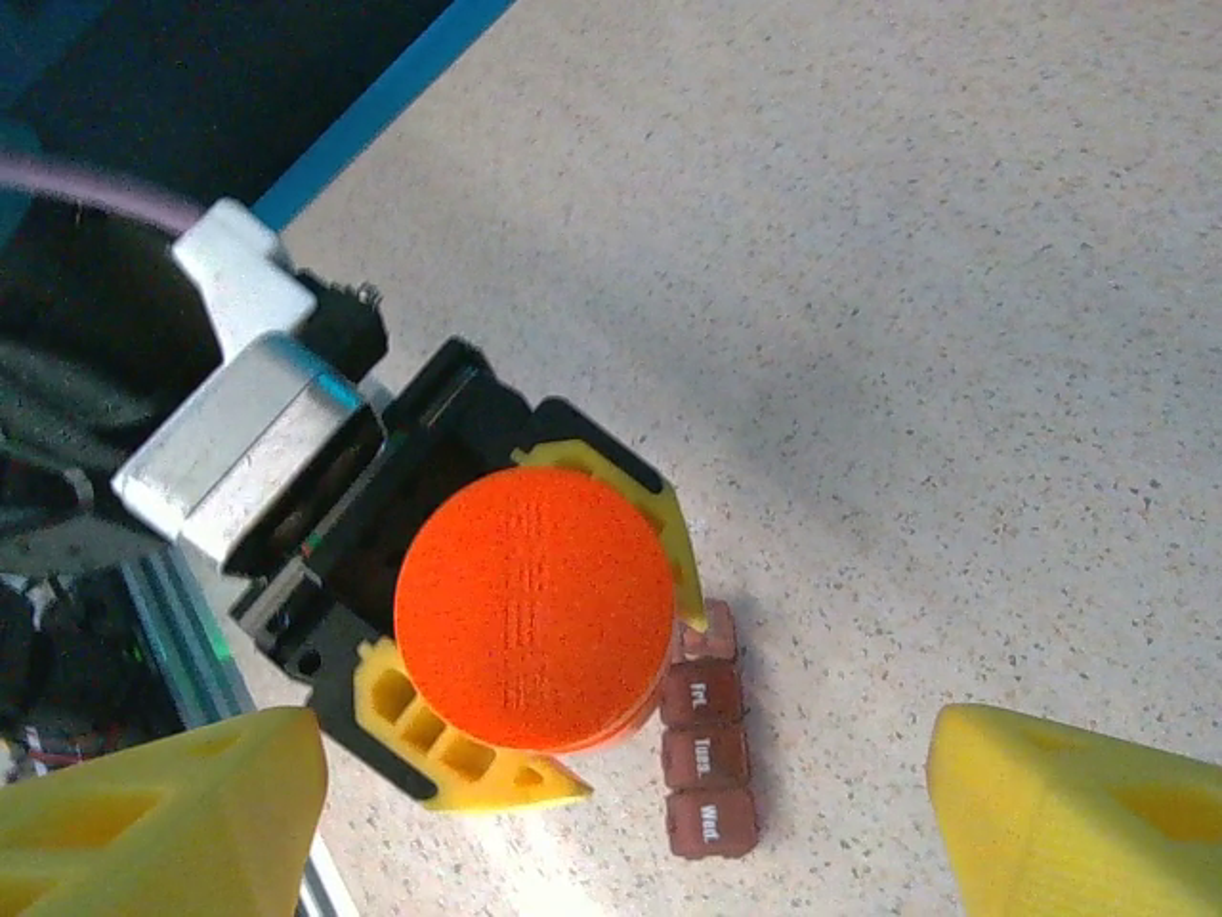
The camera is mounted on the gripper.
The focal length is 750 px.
need width of the ribbed orange cap
Answer: 4.8 cm
For this image, determine the depth of the ribbed orange cap.
Answer: 12.8 cm
